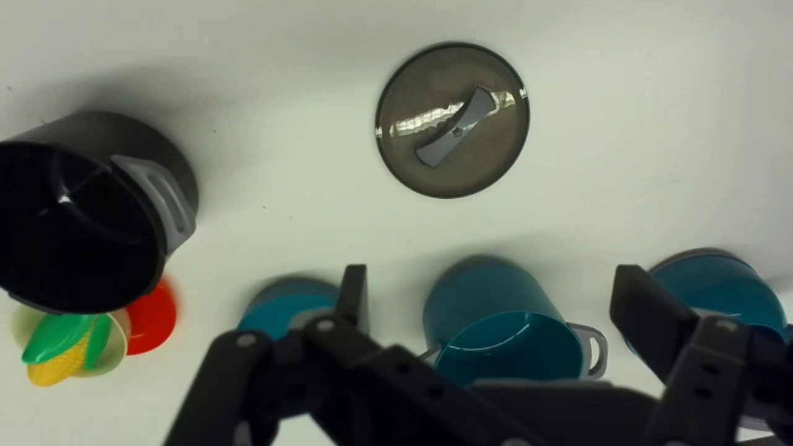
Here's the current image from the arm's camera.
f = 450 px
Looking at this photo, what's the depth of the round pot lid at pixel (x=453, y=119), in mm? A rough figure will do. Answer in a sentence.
Seen from the camera, the round pot lid at pixel (x=453, y=119) lies at a depth of 329 millimeters.

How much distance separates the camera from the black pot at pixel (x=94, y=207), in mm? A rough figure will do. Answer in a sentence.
Seen from the camera, the black pot at pixel (x=94, y=207) lies at a depth of 331 millimeters.

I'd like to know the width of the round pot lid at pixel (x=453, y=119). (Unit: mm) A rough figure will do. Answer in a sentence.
In reality, the round pot lid at pixel (x=453, y=119) is 113 millimeters wide.

